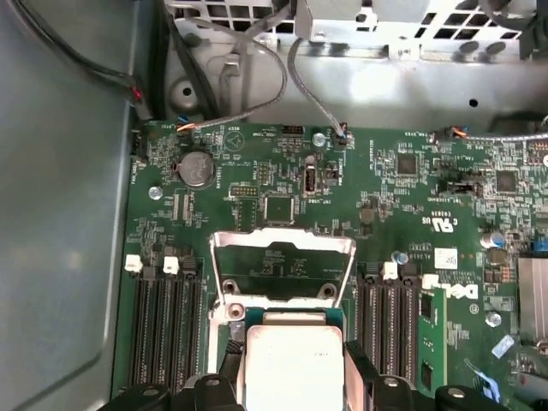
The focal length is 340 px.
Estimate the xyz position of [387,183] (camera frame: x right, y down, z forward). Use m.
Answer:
(0.066, -0.015, 0.197)

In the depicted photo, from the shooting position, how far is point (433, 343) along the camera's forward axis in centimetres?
16.5

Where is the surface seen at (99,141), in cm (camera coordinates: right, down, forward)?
(-8.9, -3.5, 17.1)

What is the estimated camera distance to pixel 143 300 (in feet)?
0.615

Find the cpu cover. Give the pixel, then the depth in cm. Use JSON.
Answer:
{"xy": [282, 234], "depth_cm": 13.6}

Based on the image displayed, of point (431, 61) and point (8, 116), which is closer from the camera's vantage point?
point (8, 116)

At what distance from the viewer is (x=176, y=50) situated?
0.221 meters

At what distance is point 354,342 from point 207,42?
0.203m

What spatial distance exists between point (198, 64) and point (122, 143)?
0.074 m

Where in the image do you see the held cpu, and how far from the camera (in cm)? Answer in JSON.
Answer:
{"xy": [291, 360], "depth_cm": 14.5}

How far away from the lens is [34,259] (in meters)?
0.128

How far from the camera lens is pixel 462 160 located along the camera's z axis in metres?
0.198

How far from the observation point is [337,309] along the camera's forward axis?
0.500ft

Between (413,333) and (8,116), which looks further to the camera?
(413,333)

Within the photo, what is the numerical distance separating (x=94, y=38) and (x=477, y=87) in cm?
22.6

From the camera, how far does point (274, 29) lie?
21.1 cm

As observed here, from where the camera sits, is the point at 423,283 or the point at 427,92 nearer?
the point at 423,283

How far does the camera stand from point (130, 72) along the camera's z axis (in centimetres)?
19.8

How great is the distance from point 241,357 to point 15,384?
0.082m
